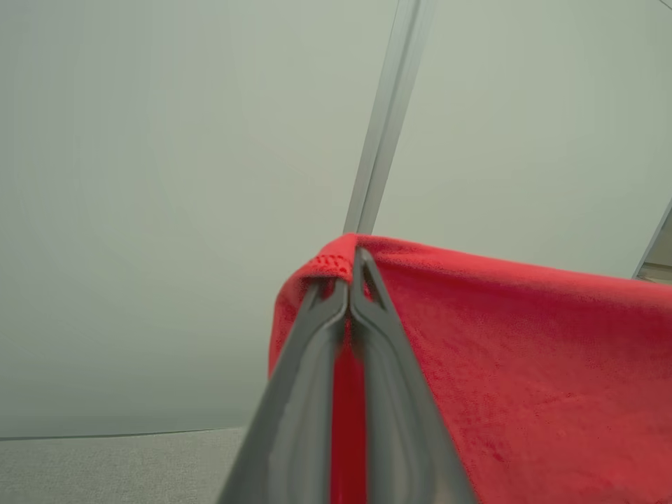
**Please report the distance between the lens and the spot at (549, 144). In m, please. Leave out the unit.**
0.759

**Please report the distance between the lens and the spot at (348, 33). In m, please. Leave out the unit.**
0.533

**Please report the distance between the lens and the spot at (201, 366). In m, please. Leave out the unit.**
0.678

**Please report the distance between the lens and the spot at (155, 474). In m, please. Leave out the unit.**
0.366

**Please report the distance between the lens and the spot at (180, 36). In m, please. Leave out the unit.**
0.459

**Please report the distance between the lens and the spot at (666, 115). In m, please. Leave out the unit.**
0.841

